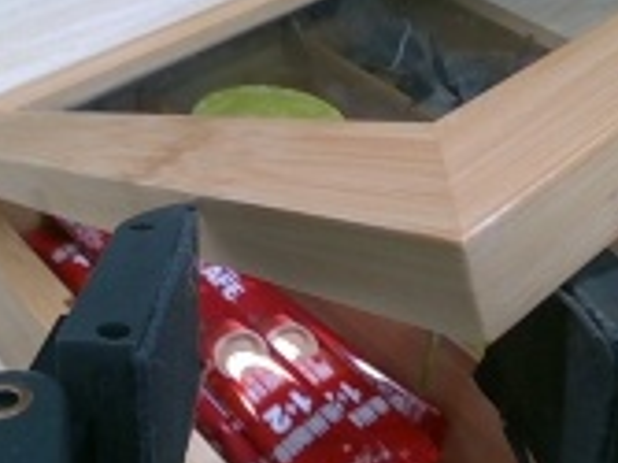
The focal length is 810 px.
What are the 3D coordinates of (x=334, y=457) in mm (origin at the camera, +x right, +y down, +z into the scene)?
(6, 58, 207)

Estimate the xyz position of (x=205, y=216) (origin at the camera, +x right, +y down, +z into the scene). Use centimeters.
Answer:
(-1.4, -0.2, 10.6)

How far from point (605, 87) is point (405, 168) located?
28 millimetres

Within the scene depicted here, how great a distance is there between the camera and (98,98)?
27.1 cm

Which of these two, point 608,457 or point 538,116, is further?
point 538,116

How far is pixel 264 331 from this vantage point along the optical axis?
0.238 metres

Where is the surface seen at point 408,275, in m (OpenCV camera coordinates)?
(0.010, 0.004, 0.082)

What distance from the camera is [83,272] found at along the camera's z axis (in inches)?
10.22

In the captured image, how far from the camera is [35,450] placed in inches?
2.46

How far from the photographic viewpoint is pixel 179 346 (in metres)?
0.085

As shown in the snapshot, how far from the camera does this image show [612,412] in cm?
7.1

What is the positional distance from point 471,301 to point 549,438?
18 mm

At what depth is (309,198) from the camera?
3.61 inches

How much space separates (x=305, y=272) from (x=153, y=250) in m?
0.018

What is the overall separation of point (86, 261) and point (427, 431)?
122mm

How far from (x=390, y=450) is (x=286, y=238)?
138mm

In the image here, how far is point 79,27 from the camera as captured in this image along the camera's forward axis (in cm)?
45.7

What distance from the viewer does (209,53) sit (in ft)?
0.978

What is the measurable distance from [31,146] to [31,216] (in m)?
0.097
